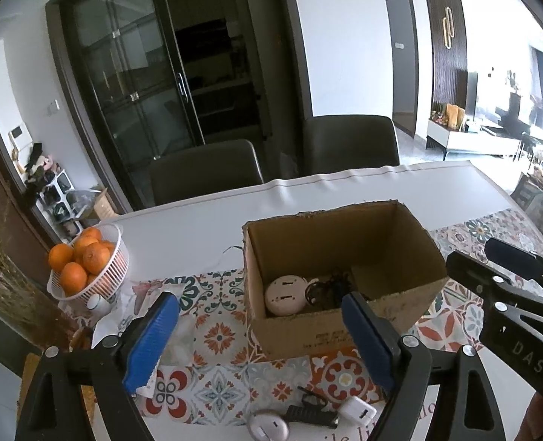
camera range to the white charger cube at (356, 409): 19.6 cm
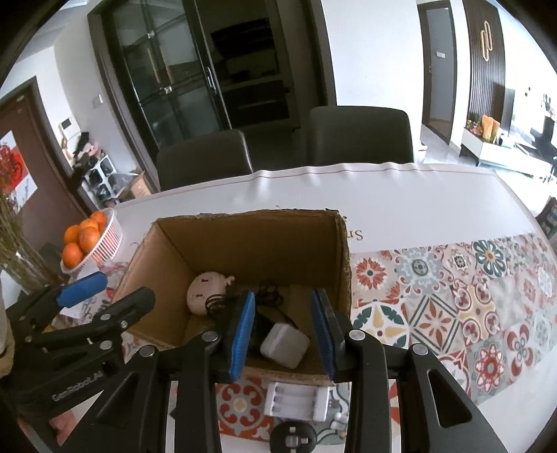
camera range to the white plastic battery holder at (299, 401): 20.5 cm
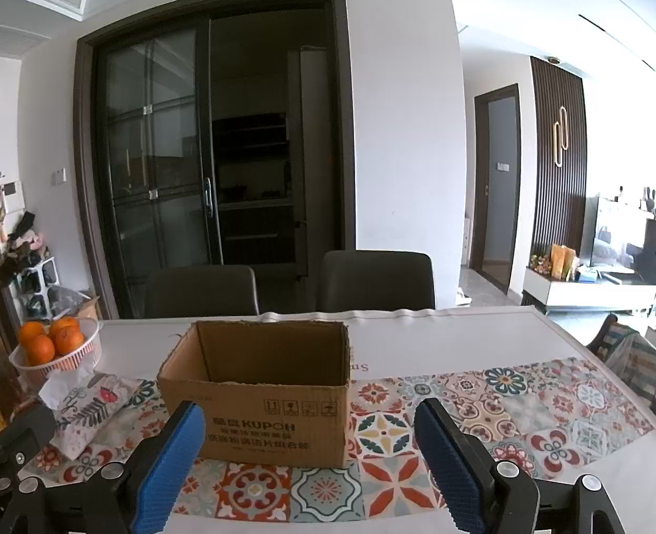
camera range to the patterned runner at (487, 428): 42.8 cm
